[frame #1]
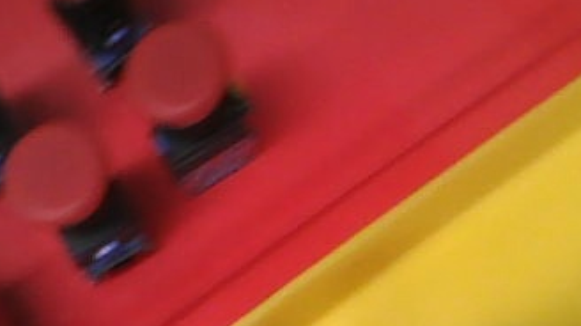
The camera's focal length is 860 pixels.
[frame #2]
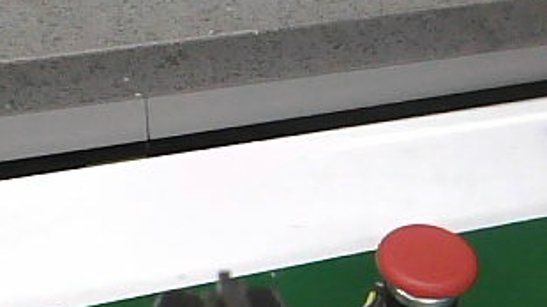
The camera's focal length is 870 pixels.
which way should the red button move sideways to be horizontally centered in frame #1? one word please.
right

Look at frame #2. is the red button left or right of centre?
right

